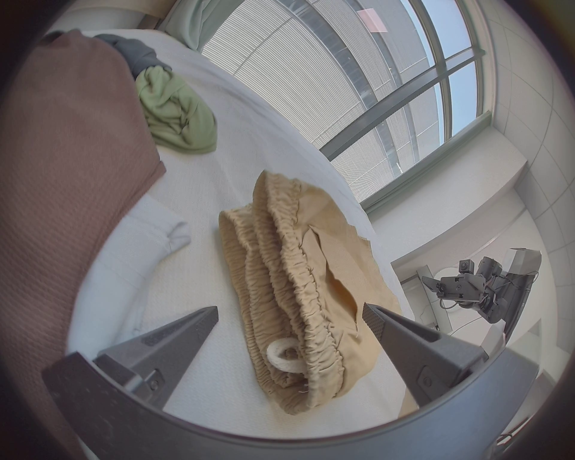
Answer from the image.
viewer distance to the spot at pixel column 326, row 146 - 137.4 centimetres
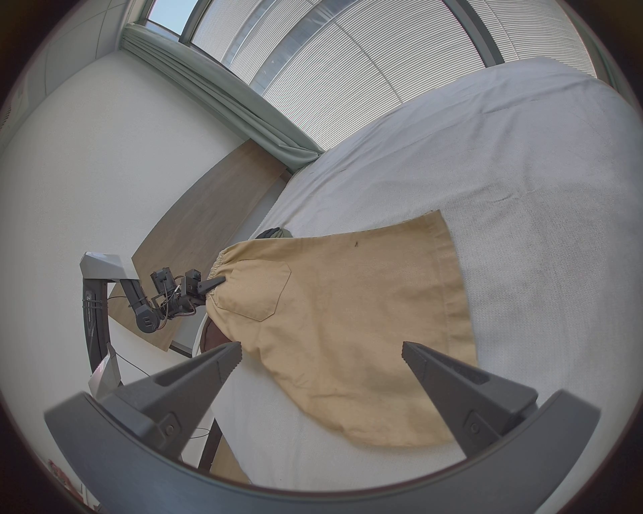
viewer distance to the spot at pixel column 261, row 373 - 26.9 centimetres
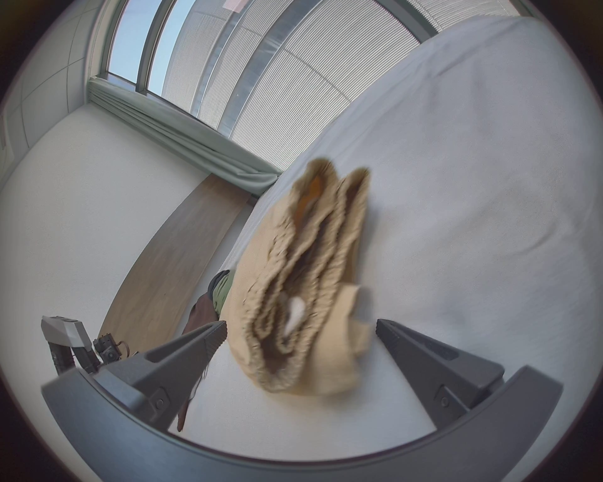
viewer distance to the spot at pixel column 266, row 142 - 108.0 centimetres
